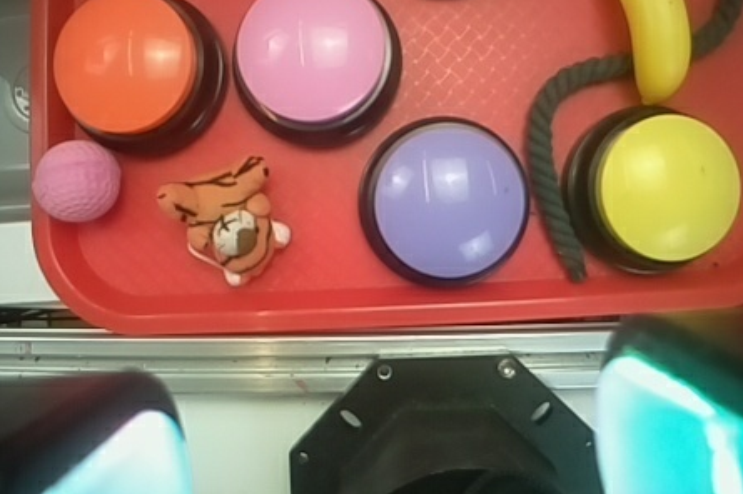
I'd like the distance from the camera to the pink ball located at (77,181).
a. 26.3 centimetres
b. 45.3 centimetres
a.
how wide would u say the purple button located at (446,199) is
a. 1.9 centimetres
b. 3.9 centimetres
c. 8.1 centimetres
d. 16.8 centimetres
c.
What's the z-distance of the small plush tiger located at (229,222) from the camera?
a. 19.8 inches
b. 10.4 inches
b.
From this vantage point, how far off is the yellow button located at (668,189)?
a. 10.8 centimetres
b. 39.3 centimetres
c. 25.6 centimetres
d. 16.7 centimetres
c.
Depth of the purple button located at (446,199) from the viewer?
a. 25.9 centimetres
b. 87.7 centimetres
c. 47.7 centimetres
a.
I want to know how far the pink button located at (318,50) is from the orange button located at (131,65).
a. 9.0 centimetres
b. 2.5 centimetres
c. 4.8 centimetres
a.
